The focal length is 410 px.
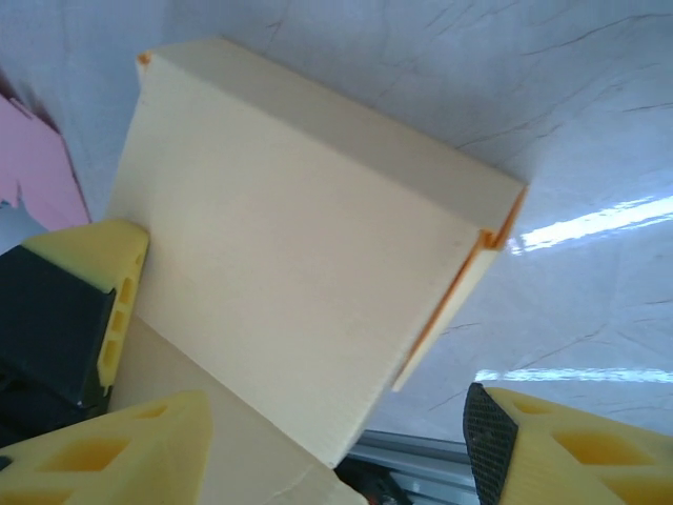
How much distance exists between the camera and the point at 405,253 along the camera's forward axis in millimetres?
131

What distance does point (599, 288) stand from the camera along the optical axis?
152 millimetres

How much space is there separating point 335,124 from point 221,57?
6.2cm

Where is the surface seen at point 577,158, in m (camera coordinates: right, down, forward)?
(0.079, -0.031, 0.132)

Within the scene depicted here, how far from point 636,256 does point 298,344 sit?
0.401ft

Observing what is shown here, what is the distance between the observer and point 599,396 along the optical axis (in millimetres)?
181

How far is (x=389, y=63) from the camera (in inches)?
5.89

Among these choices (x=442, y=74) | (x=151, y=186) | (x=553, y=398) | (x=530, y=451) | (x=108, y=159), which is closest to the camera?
(x=530, y=451)

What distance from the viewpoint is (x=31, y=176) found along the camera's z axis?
1.494 feet

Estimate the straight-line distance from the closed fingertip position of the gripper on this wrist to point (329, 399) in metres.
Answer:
0.07

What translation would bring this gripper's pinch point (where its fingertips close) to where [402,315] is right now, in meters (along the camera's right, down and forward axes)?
(0.022, -0.015, 0.043)

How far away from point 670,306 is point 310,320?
125 mm

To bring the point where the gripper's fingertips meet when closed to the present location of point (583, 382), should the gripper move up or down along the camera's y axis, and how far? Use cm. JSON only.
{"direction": "down", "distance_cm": 2.2}

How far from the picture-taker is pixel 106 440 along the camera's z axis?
0.07 metres

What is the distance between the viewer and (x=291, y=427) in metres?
0.17

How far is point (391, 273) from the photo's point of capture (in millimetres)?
134

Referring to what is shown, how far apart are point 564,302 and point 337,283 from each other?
9.4cm

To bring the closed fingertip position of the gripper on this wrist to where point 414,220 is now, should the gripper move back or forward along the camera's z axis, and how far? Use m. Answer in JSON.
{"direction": "forward", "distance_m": 0.034}

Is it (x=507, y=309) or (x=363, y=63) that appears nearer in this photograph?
(x=363, y=63)

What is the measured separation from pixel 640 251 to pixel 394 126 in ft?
0.31

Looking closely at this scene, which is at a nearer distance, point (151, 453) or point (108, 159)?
point (151, 453)

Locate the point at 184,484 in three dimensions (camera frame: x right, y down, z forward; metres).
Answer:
(-0.029, 0.045, 0.080)

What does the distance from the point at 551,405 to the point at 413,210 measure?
6.7cm

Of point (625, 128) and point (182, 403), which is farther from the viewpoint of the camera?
point (625, 128)

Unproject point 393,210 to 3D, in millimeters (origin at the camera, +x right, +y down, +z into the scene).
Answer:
(19, -13, 129)

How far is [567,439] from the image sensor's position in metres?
0.07

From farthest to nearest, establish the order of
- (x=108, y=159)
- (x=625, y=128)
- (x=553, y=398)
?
(x=108, y=159) → (x=553, y=398) → (x=625, y=128)
